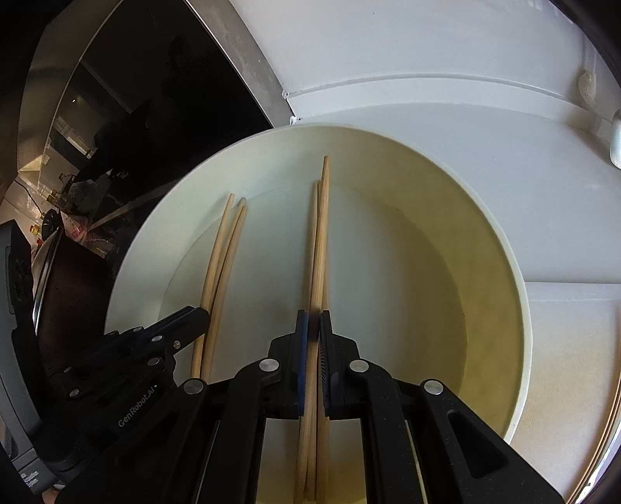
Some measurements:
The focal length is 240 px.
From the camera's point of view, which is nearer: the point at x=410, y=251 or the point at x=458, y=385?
It's the point at x=458, y=385.
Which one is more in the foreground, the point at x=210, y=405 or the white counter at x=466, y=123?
It looks like the point at x=210, y=405 is nearer.
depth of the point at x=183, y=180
18.0 centimetres.
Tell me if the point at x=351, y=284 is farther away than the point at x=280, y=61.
No.
